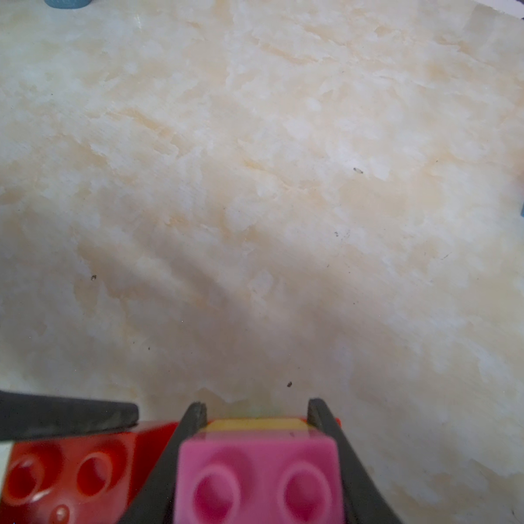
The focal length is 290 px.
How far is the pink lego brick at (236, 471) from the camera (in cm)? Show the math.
Actual size ≈ 3.2 cm
Edges: (176, 471), (340, 471)
Size in the image = 340 - 176 = 164 px
Depth = focal length · actual size / size in the image = 290 · 3.2 / 164 = 5.7 cm
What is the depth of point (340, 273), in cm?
20.0
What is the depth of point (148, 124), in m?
0.249
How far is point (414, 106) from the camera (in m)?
0.267
